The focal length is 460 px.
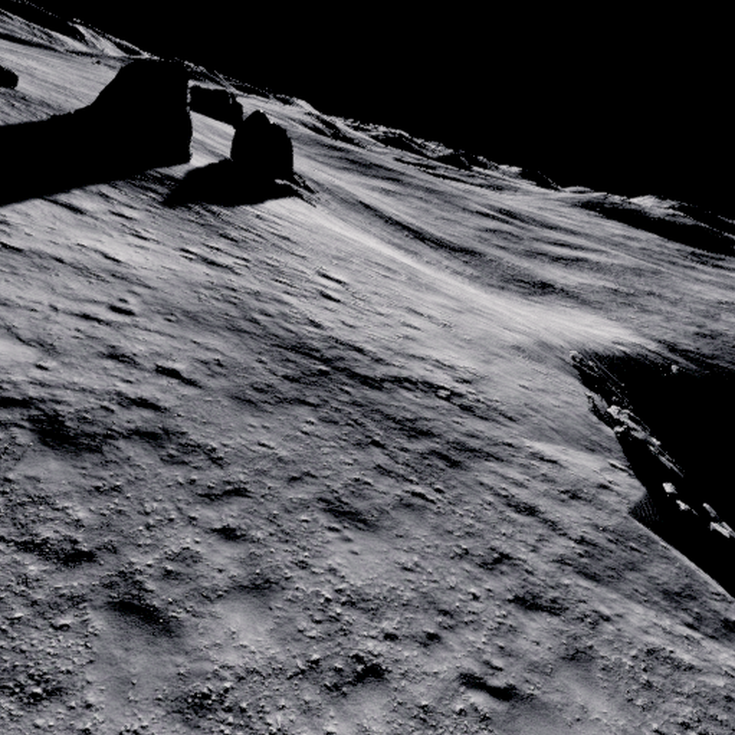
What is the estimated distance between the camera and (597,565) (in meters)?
10.6

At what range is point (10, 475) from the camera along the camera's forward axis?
25.9 ft

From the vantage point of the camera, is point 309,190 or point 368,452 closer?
point 368,452

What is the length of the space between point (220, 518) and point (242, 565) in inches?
42.5

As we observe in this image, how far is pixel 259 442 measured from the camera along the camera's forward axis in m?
10.7

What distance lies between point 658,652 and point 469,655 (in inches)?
165

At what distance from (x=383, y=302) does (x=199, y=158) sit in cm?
2839

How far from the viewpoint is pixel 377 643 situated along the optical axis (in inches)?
291

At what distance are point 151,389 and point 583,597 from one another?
35.2 ft

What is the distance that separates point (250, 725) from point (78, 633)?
2.63 meters

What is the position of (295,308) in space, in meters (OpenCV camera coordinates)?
(-2.76, -2.28, 17.86)

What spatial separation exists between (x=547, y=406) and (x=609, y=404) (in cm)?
742

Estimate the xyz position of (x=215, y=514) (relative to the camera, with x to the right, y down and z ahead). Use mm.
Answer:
(-2844, 2748, 8597)

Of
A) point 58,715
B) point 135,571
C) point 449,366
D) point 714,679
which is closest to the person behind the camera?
point 58,715

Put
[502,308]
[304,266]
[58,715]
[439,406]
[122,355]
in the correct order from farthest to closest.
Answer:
[502,308] > [304,266] > [439,406] > [122,355] > [58,715]

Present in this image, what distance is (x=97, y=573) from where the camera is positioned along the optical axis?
6.97m

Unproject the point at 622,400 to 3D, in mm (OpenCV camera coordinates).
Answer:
(14613, 1898, 26199)

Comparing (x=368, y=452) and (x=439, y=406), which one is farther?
(x=439, y=406)

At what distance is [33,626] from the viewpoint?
6103 mm

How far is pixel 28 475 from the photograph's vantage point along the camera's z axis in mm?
8019

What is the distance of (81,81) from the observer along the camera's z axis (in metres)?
55.3

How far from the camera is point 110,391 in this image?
34.5 feet
